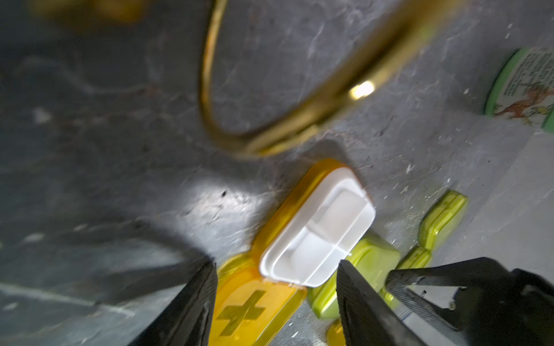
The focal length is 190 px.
How far is the surface at (x=292, y=236) from the lid located at (x=249, y=309)? No need to be exact. 55 mm
Out of the lid located at (x=249, y=309) and the surface at (x=292, y=236), which is closer in? The surface at (x=292, y=236)
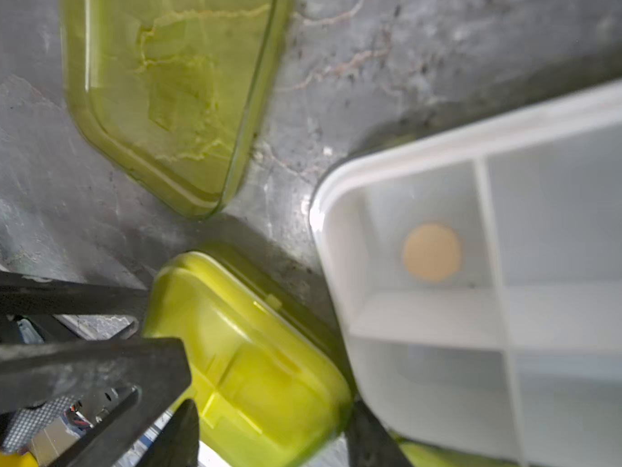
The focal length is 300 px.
How far is the flat translucent yellow-green lid located at (x=168, y=85) from the open white four-cell tray located at (x=517, y=297)? No need to be exact. 106 mm
